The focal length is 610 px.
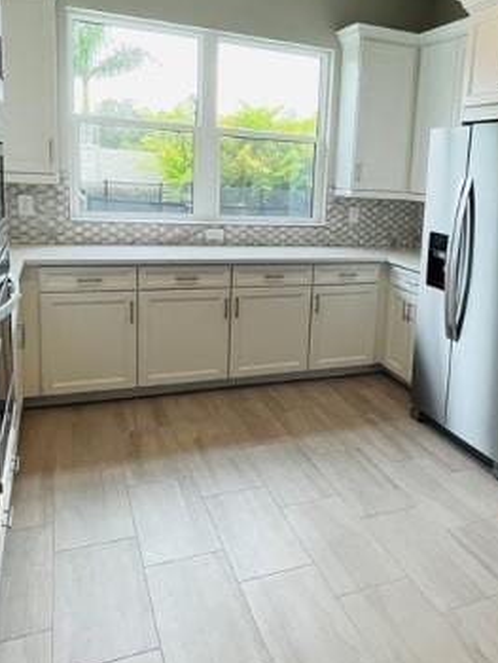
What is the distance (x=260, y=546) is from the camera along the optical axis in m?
2.43

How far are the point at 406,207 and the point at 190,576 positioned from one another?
3285 mm

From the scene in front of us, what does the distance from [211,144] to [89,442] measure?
2052mm

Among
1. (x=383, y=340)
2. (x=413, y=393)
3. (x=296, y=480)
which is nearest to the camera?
(x=296, y=480)

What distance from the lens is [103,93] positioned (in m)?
3.90

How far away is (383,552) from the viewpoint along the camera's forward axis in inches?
93.0

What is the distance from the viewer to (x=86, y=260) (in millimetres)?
3416

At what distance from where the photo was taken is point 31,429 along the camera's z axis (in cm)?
343

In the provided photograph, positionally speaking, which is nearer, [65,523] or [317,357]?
[65,523]

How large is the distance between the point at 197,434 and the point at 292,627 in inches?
57.8

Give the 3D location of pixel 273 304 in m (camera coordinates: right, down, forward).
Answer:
(0.18, -0.19, 3.85)

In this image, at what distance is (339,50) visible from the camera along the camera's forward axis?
4154mm

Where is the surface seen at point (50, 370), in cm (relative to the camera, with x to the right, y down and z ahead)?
(-104, 19, 356)

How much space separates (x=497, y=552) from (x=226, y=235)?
2.71m

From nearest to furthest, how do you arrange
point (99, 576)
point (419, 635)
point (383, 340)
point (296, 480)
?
point (419, 635), point (99, 576), point (296, 480), point (383, 340)

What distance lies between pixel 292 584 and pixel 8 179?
8.59ft

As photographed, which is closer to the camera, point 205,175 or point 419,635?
point 419,635

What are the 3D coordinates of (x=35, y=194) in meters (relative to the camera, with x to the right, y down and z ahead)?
(-1.25, -0.85, 3.86)

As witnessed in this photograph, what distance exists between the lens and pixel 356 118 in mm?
4010

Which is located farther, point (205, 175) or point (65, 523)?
point (205, 175)

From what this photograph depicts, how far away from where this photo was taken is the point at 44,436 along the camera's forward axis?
3346 mm

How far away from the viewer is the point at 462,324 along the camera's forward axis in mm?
2972

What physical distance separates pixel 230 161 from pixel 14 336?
2.01 metres
